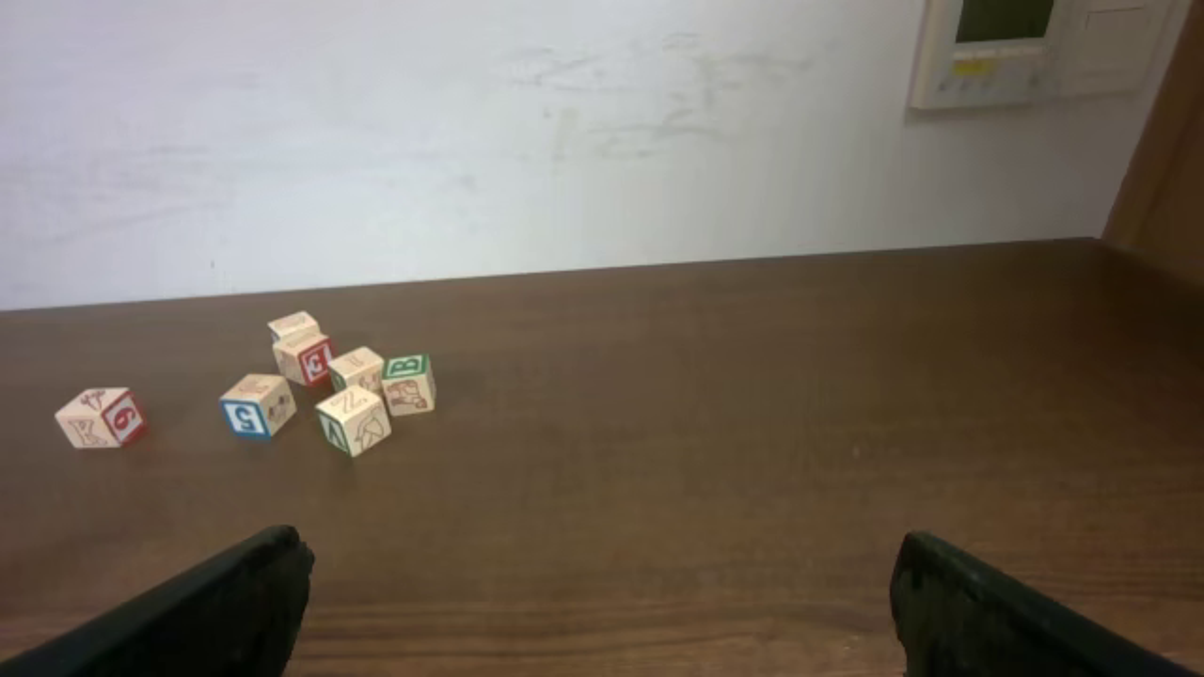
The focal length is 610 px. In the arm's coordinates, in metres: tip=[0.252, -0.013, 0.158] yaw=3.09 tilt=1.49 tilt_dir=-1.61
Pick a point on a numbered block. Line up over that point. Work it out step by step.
Numbered block: pixel (102, 422)
Spot straight below the gripper: below the picture
Error right in the picture ≈ -0.337 m
Error up in the picture ≈ 0.250 m
Picture right, in the arm's axes = (cos(yaw), sin(yaw)) = (cos(3.09), sin(3.09)) = (-0.999, 0.052)
Picture up, in the arm's axes = (-sin(yaw), cos(yaw)) = (-0.052, -0.999)
Move = error right · picture right + error up · picture up = -0.337 · (-0.999, 0.052) + 0.250 · (-0.052, -0.999) = (0.324, -0.267) m
New position = tip + move = (0.252, -0.013) + (0.324, -0.267) = (0.576, -0.280) m
Distance to move = √(0.324² + (-0.267)²) = 0.420 m
Already lined up (within 0.02 m)? 0.420 ≥ 0.02, so no
